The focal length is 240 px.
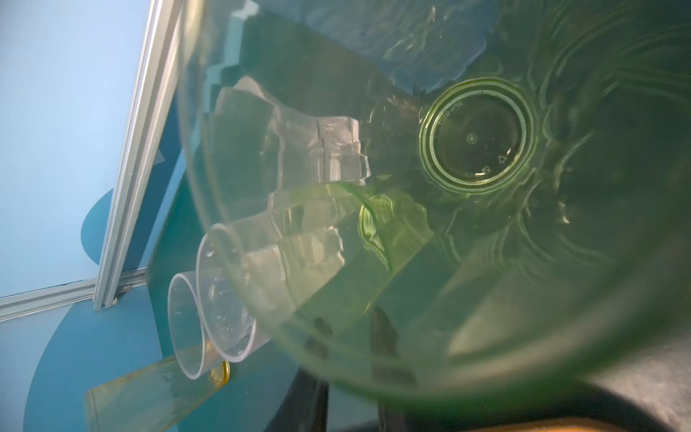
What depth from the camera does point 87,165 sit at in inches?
14.48

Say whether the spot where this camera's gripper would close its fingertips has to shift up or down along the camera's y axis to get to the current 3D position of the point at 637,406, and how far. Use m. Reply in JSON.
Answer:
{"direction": "down", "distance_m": 0.038}

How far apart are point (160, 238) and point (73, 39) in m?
0.40

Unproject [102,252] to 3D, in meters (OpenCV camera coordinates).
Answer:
(-0.472, 0.099, 0.470)

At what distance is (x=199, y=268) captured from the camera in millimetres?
189

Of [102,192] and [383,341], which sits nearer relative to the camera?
[383,341]

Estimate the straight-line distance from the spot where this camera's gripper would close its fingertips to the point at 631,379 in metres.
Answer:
0.13

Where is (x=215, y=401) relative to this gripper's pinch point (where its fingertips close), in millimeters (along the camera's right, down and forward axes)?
(-211, 255, 297)

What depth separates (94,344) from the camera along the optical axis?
1.745 feet

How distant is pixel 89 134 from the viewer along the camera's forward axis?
0.34 meters

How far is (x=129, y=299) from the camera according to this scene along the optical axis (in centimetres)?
60.2

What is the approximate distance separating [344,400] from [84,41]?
43.6 cm

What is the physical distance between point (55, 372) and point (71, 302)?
5.01 inches

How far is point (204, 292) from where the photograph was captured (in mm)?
187

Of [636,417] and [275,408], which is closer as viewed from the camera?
[636,417]

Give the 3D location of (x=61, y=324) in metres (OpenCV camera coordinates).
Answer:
(-0.611, 0.253, 0.522)

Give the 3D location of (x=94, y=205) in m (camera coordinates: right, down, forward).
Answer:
(-0.443, 0.013, 0.425)

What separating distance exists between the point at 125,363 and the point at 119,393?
1.257 feet

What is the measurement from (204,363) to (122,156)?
11.91 inches

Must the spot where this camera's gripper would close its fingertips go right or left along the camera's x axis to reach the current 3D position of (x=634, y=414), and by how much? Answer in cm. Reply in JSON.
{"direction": "right", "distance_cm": 13.1}

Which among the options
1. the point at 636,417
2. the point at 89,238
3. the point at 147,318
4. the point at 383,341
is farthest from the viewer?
the point at 147,318

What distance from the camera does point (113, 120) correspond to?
0.34 metres

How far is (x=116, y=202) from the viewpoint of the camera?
1.253 ft

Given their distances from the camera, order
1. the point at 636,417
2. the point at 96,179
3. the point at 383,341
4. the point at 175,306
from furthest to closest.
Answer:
the point at 96,179 → the point at 175,306 → the point at 636,417 → the point at 383,341

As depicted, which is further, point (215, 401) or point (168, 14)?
point (215, 401)

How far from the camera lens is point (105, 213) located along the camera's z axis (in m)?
0.45

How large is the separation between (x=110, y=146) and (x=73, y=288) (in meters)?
0.41
